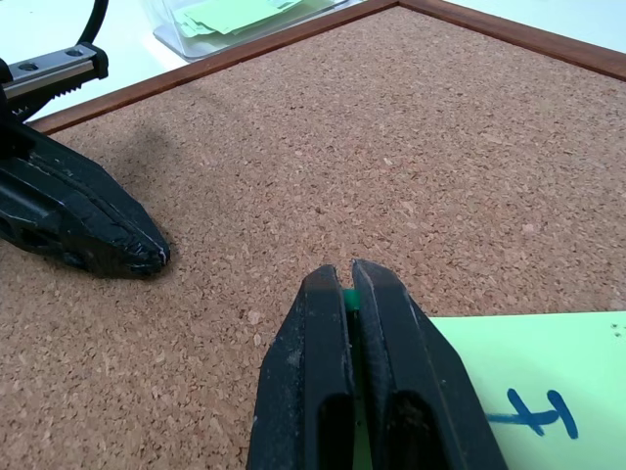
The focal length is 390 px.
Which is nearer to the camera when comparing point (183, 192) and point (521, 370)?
point (521, 370)

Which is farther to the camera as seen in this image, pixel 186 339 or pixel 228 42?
pixel 228 42

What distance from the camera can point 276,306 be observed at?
0.11m

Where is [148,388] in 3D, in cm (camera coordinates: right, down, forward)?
(-4.0, 3.8, 9.7)

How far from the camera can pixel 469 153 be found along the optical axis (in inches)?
5.53

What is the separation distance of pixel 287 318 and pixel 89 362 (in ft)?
0.21

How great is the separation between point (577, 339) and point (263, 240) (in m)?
0.09

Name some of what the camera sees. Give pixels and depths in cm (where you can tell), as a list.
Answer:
- green note (532, 393): 8.4 cm
- small green pushpin (349, 301)

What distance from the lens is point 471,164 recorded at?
13.7 cm

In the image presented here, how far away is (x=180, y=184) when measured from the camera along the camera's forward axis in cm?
15.1

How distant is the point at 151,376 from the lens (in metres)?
0.10

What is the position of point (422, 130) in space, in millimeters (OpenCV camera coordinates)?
(45, -42, 154)

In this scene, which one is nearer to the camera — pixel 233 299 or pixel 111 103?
pixel 233 299

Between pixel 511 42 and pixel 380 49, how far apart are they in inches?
2.60

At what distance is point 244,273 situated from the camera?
0.12 metres

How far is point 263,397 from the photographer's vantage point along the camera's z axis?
6.0 cm

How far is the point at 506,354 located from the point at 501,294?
0.68 inches

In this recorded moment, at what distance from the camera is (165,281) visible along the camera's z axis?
0.12m
